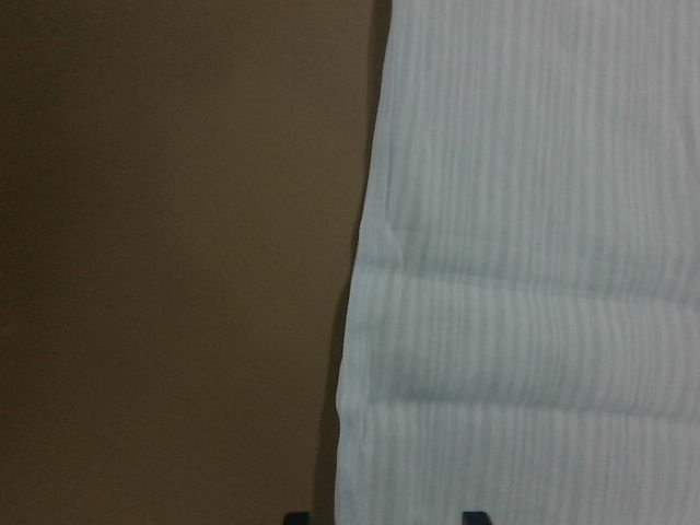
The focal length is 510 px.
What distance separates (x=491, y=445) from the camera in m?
0.17

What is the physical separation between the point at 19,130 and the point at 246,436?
126 mm

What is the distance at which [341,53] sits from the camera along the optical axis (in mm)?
178

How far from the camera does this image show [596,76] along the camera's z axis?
0.18 metres

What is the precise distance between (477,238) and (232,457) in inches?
4.37

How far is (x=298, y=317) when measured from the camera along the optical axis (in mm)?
172

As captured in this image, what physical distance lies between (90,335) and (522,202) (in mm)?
153

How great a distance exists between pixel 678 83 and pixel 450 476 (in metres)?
0.17

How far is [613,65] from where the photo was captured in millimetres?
186

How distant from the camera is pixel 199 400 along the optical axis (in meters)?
0.17

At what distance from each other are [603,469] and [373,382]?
8.7cm

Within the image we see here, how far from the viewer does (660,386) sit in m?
0.18

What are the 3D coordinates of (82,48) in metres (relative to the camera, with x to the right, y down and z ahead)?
(-0.090, -0.073, 0.171)

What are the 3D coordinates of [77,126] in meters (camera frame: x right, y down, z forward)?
(-0.091, -0.046, 0.169)

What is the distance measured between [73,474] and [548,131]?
198 mm

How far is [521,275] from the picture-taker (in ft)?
0.59

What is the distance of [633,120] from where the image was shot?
0.608ft

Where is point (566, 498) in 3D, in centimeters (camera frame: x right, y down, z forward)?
(7.4, 8.0, 17.5)
